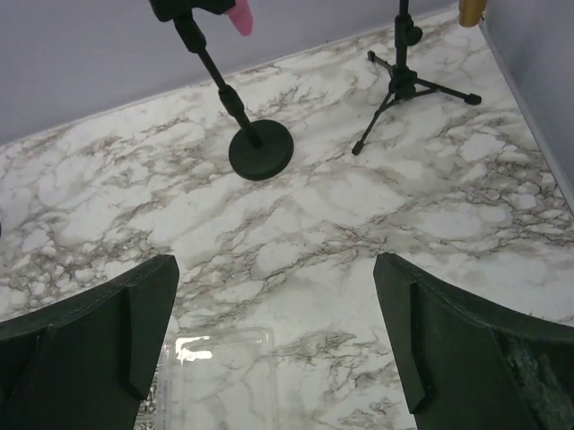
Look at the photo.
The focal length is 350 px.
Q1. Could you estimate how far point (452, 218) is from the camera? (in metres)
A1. It's roughly 0.472 m from the lens.

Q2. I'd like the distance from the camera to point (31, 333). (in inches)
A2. It's roughly 2.7 in from the lens.

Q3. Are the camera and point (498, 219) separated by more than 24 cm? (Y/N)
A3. Y

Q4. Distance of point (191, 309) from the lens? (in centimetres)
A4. Somewhere near 51.6 cm.

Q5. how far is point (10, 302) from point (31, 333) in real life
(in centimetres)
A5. That's roughly 69.8 cm.

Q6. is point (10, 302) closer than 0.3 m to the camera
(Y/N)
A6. N

